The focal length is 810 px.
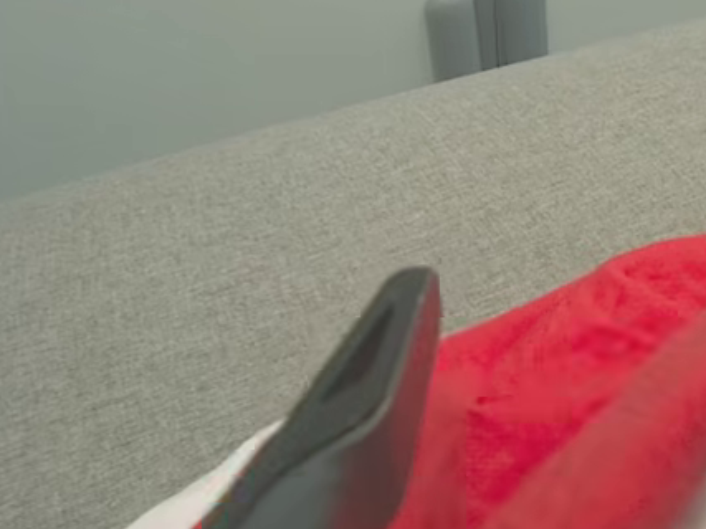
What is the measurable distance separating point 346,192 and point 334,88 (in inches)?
14.00

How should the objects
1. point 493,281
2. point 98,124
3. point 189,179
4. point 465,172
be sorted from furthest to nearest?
point 98,124 > point 189,179 > point 465,172 > point 493,281

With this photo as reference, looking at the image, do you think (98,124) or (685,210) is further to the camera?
(98,124)

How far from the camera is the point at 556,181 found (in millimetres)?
258

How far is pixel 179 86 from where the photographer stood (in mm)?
581

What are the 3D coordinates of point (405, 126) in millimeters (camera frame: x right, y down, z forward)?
(19, -51, 298)

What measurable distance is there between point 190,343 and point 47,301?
50 mm

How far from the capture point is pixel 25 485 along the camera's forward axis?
214mm

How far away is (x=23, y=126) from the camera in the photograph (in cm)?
57.3

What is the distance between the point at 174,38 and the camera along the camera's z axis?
55.8 cm

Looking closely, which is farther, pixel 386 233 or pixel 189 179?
pixel 189 179

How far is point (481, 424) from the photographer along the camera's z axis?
0.169 m

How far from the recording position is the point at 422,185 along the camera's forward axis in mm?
267

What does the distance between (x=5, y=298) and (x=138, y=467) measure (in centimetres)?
8.0

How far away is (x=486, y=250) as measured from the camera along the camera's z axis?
241 millimetres

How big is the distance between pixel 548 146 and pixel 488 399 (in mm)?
127

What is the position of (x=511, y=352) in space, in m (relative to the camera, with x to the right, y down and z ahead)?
(0.036, 0.020, 0.184)

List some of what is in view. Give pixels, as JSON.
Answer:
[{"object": "red cloth", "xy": [574, 460]}]
